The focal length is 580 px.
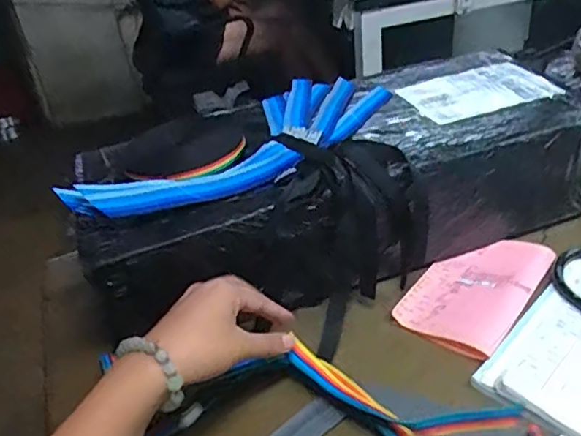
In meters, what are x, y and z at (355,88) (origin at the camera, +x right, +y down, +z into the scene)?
(0.072, -0.143, 0.644)

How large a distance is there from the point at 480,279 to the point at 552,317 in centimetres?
7.7

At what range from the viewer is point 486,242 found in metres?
0.585

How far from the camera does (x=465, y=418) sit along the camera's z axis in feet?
1.285

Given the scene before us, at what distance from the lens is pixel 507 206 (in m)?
0.564

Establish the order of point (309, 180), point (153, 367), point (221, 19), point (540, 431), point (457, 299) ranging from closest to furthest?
point (153, 367) → point (540, 431) → point (309, 180) → point (457, 299) → point (221, 19)

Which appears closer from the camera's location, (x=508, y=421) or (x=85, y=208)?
(x=508, y=421)

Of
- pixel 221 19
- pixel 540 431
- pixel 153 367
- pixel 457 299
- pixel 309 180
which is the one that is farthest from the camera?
pixel 221 19

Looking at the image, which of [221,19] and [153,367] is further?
[221,19]

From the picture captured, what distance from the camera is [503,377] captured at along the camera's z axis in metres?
0.446

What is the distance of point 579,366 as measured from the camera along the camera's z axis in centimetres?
44.8

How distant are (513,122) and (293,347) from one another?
296 millimetres

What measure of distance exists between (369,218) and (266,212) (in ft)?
0.297

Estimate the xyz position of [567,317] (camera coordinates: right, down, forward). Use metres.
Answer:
(0.238, 0.086, 0.491)

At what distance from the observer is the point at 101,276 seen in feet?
1.586

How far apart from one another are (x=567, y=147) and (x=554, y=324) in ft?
0.571

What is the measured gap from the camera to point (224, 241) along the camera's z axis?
1.634 ft

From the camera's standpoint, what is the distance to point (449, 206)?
53.1 cm

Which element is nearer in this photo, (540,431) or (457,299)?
(540,431)

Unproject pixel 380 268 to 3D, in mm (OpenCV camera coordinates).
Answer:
(82, 46, 529)

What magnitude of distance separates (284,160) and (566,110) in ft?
0.913

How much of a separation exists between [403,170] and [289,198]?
0.341 feet

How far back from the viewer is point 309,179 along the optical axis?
484mm
